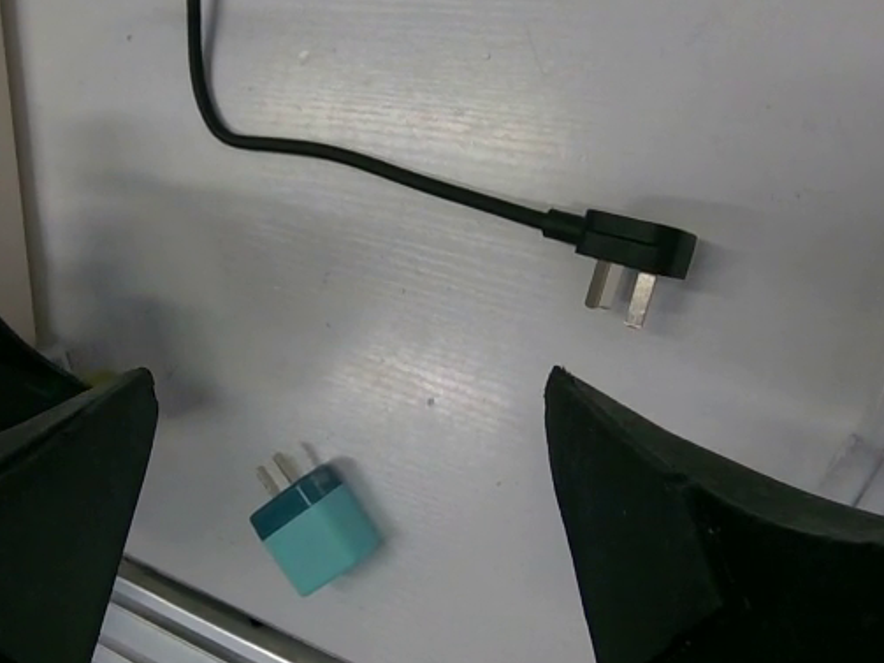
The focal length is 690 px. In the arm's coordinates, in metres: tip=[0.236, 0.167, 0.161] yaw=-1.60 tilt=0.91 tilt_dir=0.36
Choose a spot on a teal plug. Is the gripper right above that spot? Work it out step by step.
Teal plug: pixel (317, 530)
Where the gripper would land: (524, 327)
Offset right in the image ≈ -0.083 m
Offset up in the image ≈ -0.089 m
Image right, in the arm's axes = (cos(yaw), sin(yaw)) = (cos(-1.60), sin(-1.60)) = (-0.029, -1.000)
Image up, in the arm's axes = (-sin(yaw), cos(yaw)) = (1.000, -0.029)
Move = offset right * image right + offset up * image up = -0.083 * (-0.029, -1.000) + (-0.089) * (1.000, -0.029) = (-0.087, 0.086) m
Goal = tip + move = (0.236, 0.167) + (-0.087, 0.086) = (0.149, 0.253) m
Distance to move = sqrt((-0.087)^2 + 0.086^2) = 0.122 m
Lined up (within 0.02 m)? 0.122 >= 0.02, so no
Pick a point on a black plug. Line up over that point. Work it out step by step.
Black plug: pixel (638, 252)
Where the gripper would land: (524, 327)
Offset right in the image ≈ 0.047 m
Offset up in the image ≈ 0.030 m
Image right, in the arm's axes = (cos(yaw), sin(yaw)) = (cos(-1.60), sin(-1.60)) = (-0.029, -1.000)
Image up, in the arm's axes = (-sin(yaw), cos(yaw)) = (1.000, -0.029)
Move = offset right * image right + offset up * image up = 0.047 * (-0.029, -1.000) + 0.030 * (1.000, -0.029) = (0.029, -0.048) m
Goal = tip + move = (0.236, 0.167) + (0.029, -0.048) = (0.265, 0.119) m
Distance to move = sqrt(0.029^2 + (-0.048)^2) = 0.056 m
Lined up before moving (within 0.02 m)? 0.056 >= 0.02, so no
